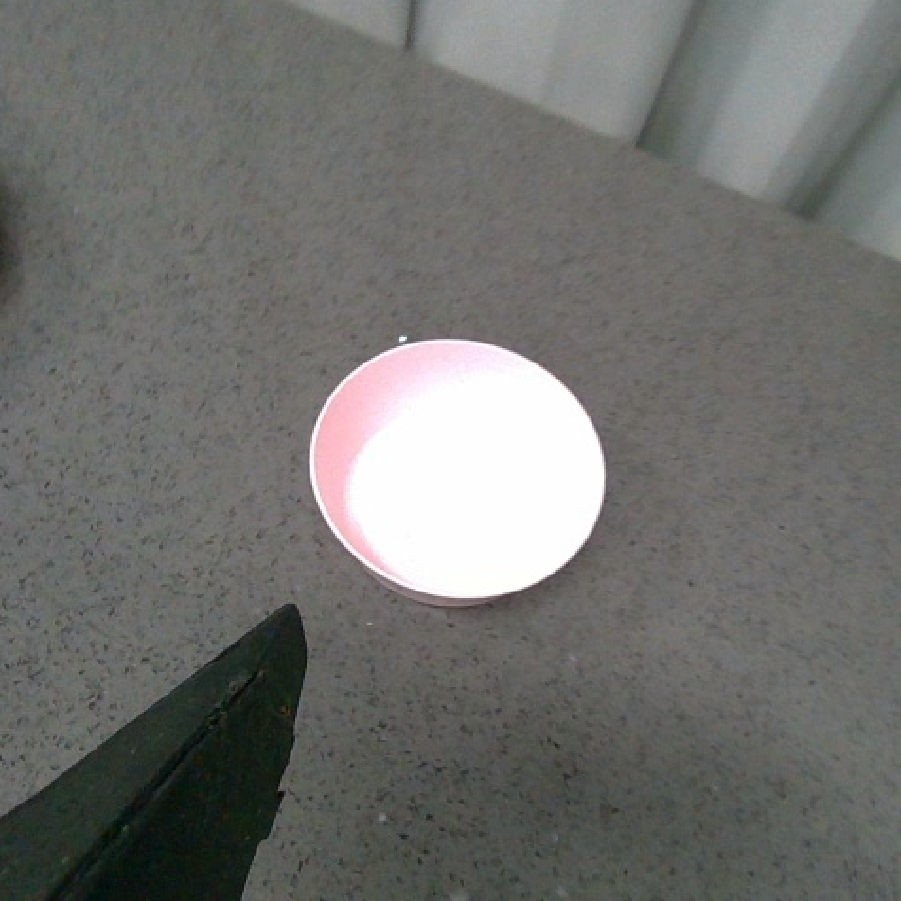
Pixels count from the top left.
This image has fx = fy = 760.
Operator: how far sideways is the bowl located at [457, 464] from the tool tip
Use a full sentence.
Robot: Lining my fingers up with the bowl located at [457, 464] takes a sideways move of 0.049 m to the left.
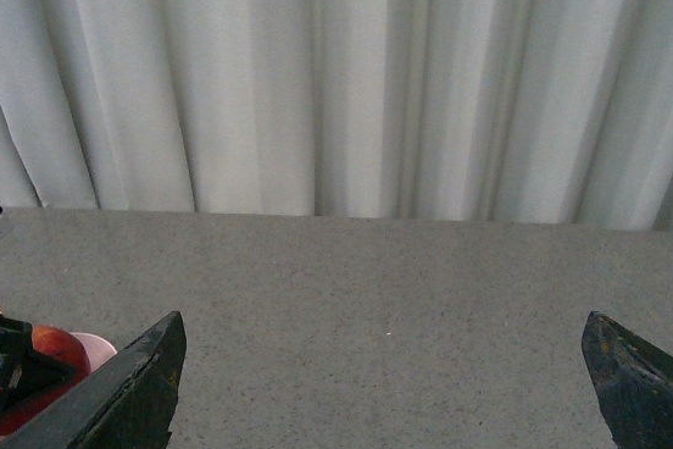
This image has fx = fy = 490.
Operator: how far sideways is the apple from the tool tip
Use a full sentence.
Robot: Lining my fingers up with the apple takes a sideways move of 0.230 m to the left.
